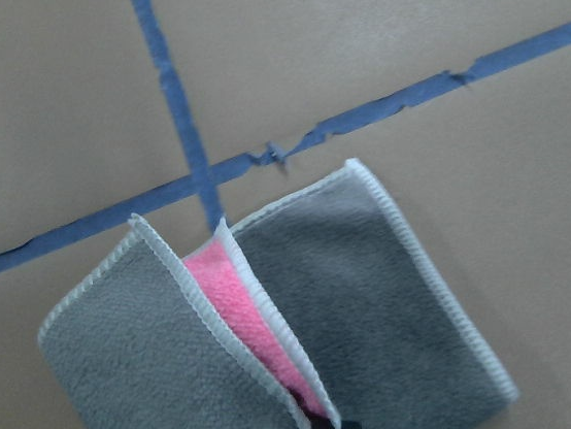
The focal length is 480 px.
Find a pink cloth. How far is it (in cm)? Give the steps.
Pixel: (212, 269)
Edge pixels: (201, 250), (304, 408)
Span in the image = √((304 - 201)² + (408 - 250)²) = 189 px
Physical span ≈ 7.9 cm
Depth = focal length · physical span / span in the image = 480 · 7.9 / 189 = 20.1 cm
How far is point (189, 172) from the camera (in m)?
0.23
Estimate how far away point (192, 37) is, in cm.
24.4
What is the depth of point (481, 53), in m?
0.23
